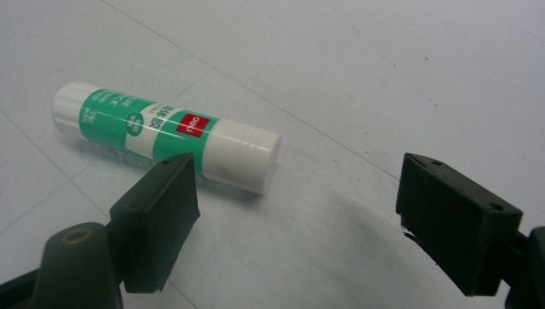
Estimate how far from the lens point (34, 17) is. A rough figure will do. Point (34, 17) sits 0.18 metres from the camera.
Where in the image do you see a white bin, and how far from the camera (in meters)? No white bin in view, so I can't say.
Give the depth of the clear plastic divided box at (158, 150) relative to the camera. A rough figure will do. I can't answer that: there isn't a clear plastic divided box in the photo.
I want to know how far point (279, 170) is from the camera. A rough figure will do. Seen from the camera, point (279, 170) lies at a depth of 0.13 metres.
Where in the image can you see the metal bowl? I don't see a metal bowl.
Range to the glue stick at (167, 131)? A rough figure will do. Looking through the camera, the glue stick at (167, 131) is about 0.11 metres away.
